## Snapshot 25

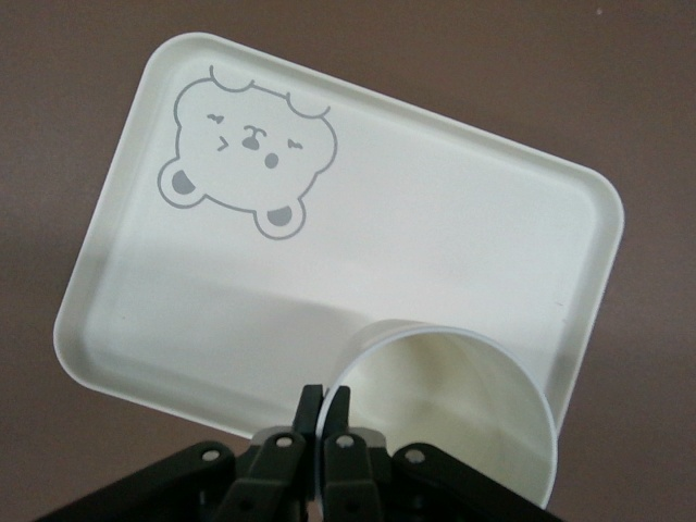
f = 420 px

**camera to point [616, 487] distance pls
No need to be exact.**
27 centimeters

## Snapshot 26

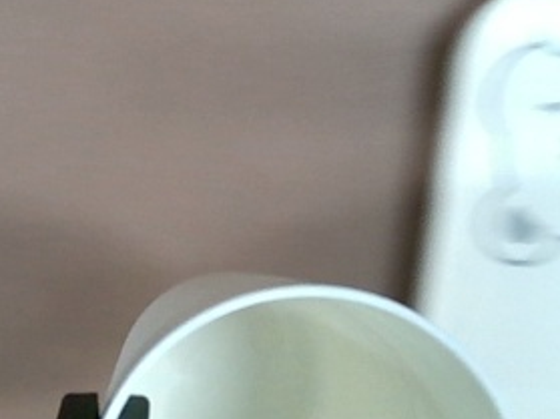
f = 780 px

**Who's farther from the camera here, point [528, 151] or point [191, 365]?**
Point [528, 151]

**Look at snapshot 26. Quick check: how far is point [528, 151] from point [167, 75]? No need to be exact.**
14 centimeters

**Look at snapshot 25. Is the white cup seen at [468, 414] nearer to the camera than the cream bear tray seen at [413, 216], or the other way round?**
The white cup

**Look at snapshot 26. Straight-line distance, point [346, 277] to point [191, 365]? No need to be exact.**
9 centimeters

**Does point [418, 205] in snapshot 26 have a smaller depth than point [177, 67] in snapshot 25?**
No

